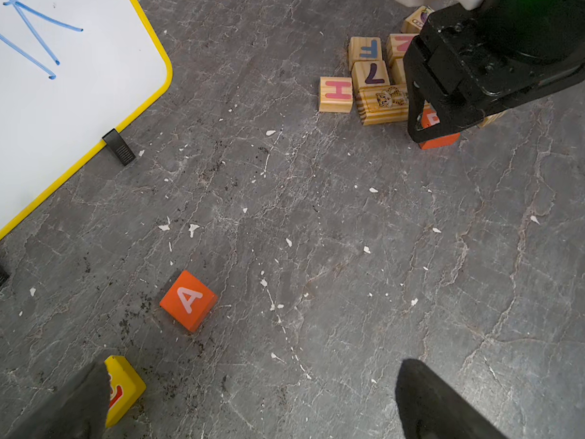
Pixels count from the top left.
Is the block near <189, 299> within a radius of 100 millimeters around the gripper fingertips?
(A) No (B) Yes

(A)

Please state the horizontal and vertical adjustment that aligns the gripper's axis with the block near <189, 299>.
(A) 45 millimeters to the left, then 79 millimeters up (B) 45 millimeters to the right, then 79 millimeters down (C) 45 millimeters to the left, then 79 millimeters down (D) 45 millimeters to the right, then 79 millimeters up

(C)

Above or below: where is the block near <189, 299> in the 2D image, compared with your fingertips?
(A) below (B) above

(B)

